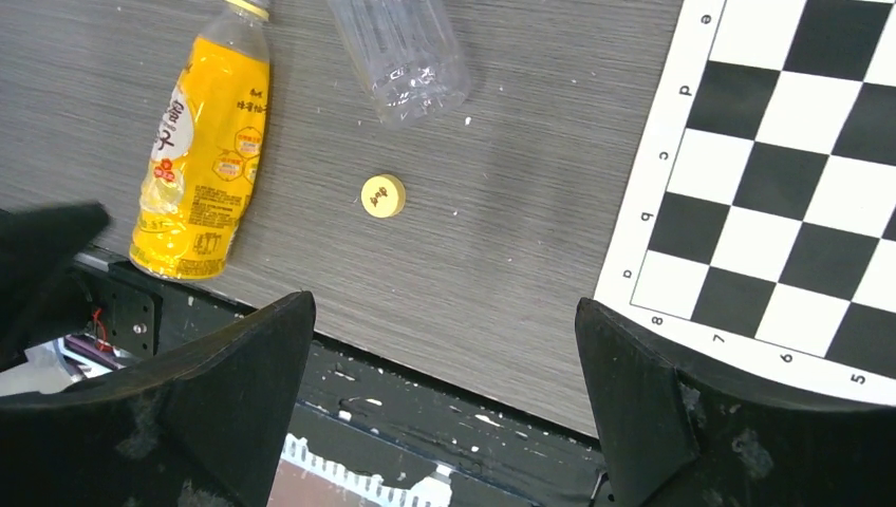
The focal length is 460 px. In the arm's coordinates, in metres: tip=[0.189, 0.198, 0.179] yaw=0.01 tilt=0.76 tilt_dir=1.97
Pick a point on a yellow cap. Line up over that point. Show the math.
Yellow cap: pixel (384, 189)
Spot straight below the gripper: (532, 236)
Error right in the picture ≈ -0.102 m
Error up in the picture ≈ 0.030 m
Picture right, in the arm's axes = (cos(yaw), sin(yaw)) = (cos(0.01), sin(0.01)) = (1.000, 0.010)
Picture up, in the arm's axes = (-sin(yaw), cos(yaw)) = (-0.010, 1.000)
Move = error right * picture right + error up * picture up = -0.102 * (1.000, 0.010) + 0.030 * (-0.010, 1.000) = (-0.102, 0.029) m
Target = tip + move = (0.189, 0.198) + (-0.102, 0.029) = (0.087, 0.227) m
Length of the move = sqrt((-0.102)^2 + 0.029^2) = 0.106 m
Lined up to begin with (within 0.02 m)? 0.106 >= 0.02, so no
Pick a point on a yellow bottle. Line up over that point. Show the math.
Yellow bottle: pixel (197, 185)
Spot straight below the gripper: (532, 236)
Error right in the picture ≈ -0.231 m
Error up in the picture ≈ 0.033 m
Picture right, in the arm's axes = (cos(yaw), sin(yaw)) = (cos(0.01), sin(0.01)) = (1.000, 0.010)
Picture up, in the arm's axes = (-sin(yaw), cos(yaw)) = (-0.010, 1.000)
Move = error right * picture right + error up * picture up = -0.231 * (1.000, 0.010) + 0.033 * (-0.010, 1.000) = (-0.231, 0.031) m
Target = tip + move = (0.189, 0.198) + (-0.231, 0.031) = (-0.042, 0.229) m
Length of the move = sqrt((-0.231)^2 + 0.031^2) = 0.233 m
Lined up to begin with (within 0.02 m)? 0.233 >= 0.02, so no
